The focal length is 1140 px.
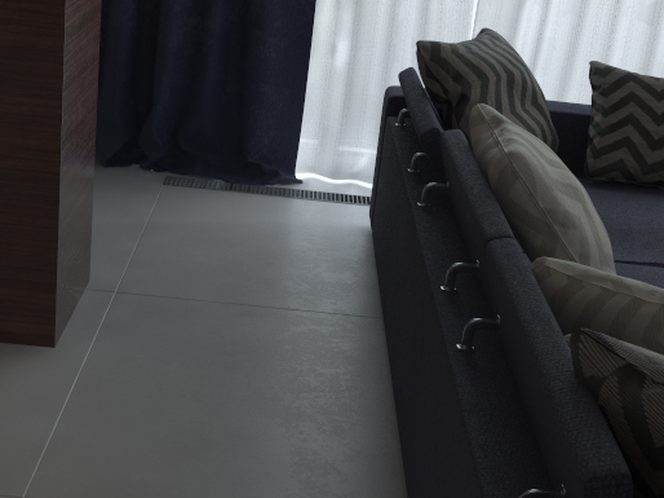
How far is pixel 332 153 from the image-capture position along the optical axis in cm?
441

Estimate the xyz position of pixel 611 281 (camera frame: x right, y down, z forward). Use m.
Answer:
(0.46, 0.05, 1.87)

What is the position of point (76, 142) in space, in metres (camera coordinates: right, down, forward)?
(-0.63, -0.26, 2.83)

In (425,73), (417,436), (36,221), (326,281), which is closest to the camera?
(417,436)

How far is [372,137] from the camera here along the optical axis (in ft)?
14.4

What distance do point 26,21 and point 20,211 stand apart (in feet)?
1.47

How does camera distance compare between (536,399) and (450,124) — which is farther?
(450,124)

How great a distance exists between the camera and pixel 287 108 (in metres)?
4.30

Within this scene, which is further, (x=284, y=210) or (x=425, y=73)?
(x=284, y=210)

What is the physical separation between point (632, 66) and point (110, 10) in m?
1.95

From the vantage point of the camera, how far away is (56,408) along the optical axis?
8.29ft

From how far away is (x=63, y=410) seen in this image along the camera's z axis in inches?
99.3

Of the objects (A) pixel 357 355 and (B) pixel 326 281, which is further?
(B) pixel 326 281

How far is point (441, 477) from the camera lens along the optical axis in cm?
188

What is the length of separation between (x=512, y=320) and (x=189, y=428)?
99 centimetres

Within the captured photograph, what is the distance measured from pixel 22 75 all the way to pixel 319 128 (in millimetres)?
1958

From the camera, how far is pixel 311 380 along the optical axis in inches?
110

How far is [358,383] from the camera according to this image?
2812 millimetres

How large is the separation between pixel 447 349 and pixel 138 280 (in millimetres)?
1508

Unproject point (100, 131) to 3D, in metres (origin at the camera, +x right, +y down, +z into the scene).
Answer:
(-0.87, -0.44, 4.27)

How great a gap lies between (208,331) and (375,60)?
5.51 feet

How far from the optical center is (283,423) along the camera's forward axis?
8.45 feet

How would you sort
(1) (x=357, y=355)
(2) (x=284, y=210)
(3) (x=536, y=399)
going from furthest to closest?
(2) (x=284, y=210)
(1) (x=357, y=355)
(3) (x=536, y=399)
